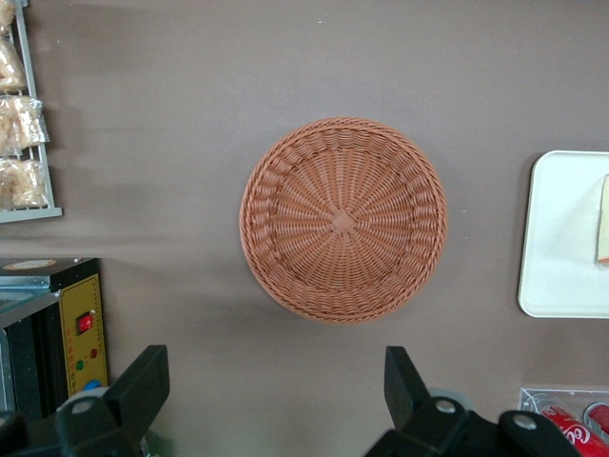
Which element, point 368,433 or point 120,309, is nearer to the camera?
point 120,309

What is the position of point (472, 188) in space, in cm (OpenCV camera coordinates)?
(25.7, -7.1, 57.2)

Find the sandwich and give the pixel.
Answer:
(604, 222)

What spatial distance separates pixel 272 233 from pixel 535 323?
17.93 inches

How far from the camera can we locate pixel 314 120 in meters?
0.553

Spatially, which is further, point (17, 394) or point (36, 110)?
point (36, 110)

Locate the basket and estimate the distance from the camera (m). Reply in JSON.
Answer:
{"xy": [343, 222], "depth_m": 0.562}

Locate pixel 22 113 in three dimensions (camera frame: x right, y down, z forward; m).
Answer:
(-0.389, -0.164, 0.502)

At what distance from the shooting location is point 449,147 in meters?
0.562

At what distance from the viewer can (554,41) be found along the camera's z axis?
21.38 inches

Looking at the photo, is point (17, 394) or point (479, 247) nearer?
point (17, 394)

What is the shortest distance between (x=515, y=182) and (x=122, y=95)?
611 millimetres

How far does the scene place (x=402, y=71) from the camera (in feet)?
1.789

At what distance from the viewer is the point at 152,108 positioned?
547 millimetres

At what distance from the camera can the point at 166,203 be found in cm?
56.7

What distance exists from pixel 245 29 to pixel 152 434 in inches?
26.11

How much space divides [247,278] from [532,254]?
454 millimetres

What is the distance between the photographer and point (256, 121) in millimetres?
552

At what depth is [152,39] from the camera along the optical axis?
1.749ft
